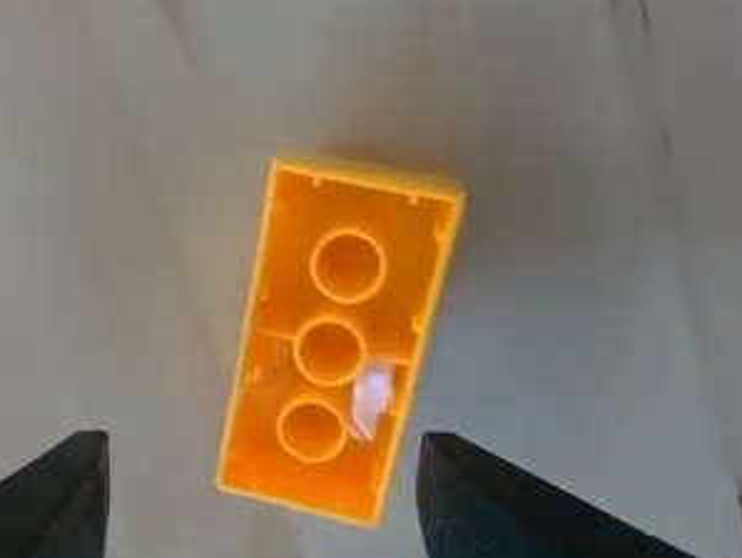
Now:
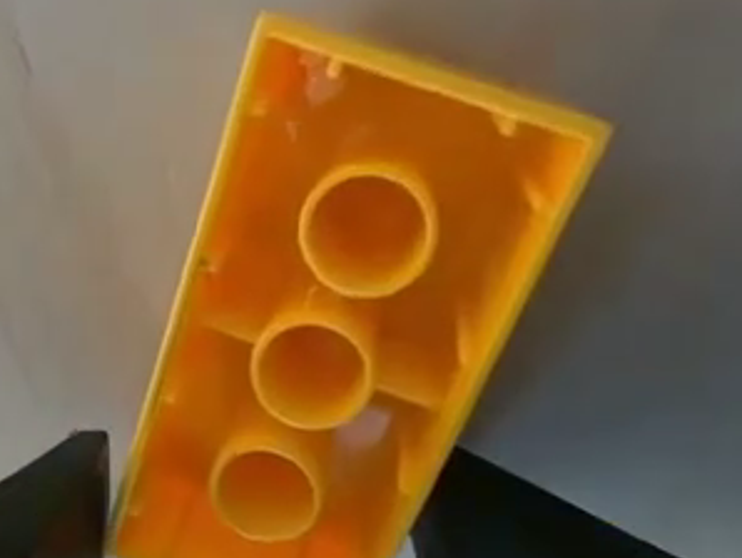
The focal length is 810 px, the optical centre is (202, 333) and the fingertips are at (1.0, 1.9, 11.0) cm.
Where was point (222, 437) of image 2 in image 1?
[284, 398]
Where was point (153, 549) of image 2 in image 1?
[244, 475]
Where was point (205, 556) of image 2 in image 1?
[278, 475]
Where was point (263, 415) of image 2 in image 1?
[306, 381]
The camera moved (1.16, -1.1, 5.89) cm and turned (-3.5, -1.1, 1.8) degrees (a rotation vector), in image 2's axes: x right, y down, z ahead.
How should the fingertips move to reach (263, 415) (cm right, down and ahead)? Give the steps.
Same point in image 1: (306, 381)
Lens distortion: small
Corrected for the turn = (306, 381) rotated by (3.5, 1.1, -1.8) degrees = (322, 328)
Disparity in y = 328 - 415 = -87 px
Pixels from centre = 328 - 333 = -5 px
Depth = (focal length * move down - pixels from centre * move ahead) / disparity = (810 * (-1.1) - (-5) * 5.89) / (-87) = (-891 - (-29.45)) / (-87) = -861.55 / (-87) = 9.9 cm
Right of the camera = (x - centre x) * depth / focal length = (263 - 202) * 9.9 / 810 = 0.7 cm
Down from the camera = (y - centre y) * depth / focal length = (415 - 333) * 9.9 / 810 = 1.0 cm
Offset = (right, down, depth) - fingertips = (0.7, 1.0, 9.9) - (1.0, 1.9, 11.0) = (-0.3, -0.9, -1.1) cm
Would the fingertips close on that exact spot? maybe
